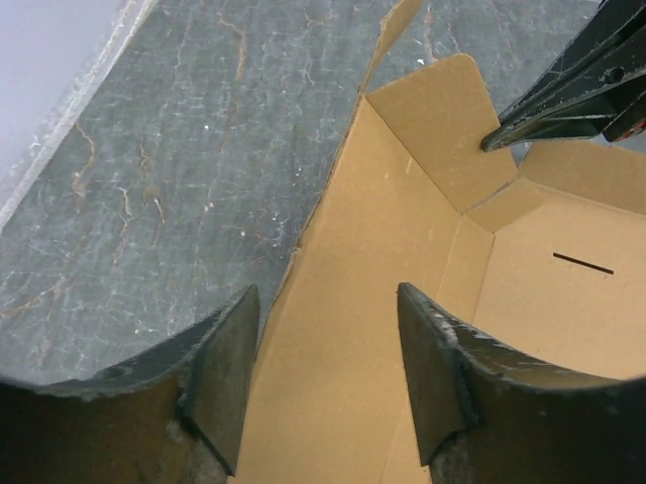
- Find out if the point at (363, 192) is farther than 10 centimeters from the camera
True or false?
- True.
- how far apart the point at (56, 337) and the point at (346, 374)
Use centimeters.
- 33.1 centimeters.
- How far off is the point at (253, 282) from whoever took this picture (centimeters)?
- 41.7 centimeters.
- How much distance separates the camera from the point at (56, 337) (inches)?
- 15.7 inches.
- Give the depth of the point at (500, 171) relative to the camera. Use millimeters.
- 299 millimeters.
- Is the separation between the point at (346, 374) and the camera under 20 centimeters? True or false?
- False.
